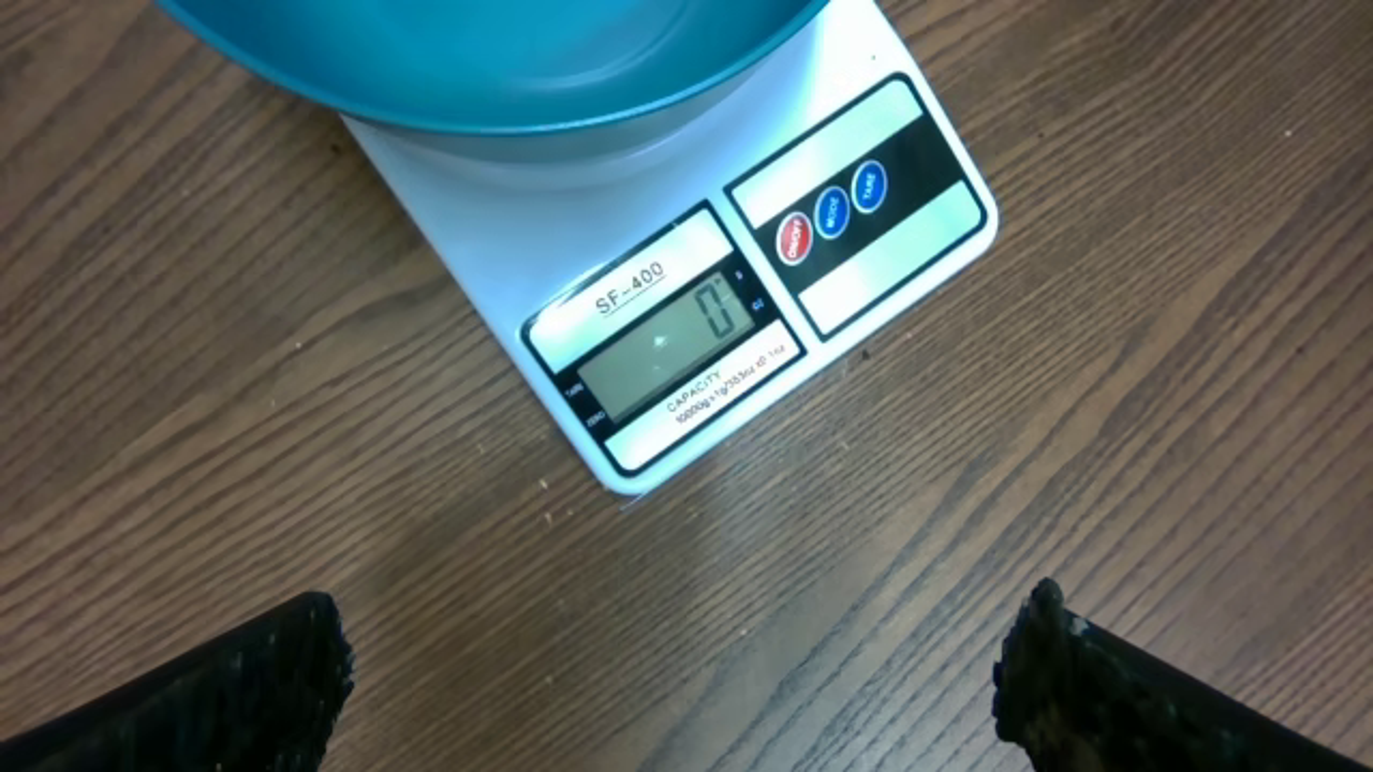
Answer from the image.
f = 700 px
Query: real length of the display @ (702, 320)?
(1) 51mm (2) 98mm (3) 26mm (4) 190mm
Result: 1
Query: Looking at the picture, what's the actual width of the display @ (702, 320)?
(1) 20mm (2) 10mm (3) 5mm
Result: 1
Query: Give me the depth of the display @ (702, 320).
(1) 208mm (2) 61mm (3) 112mm
Result: 1
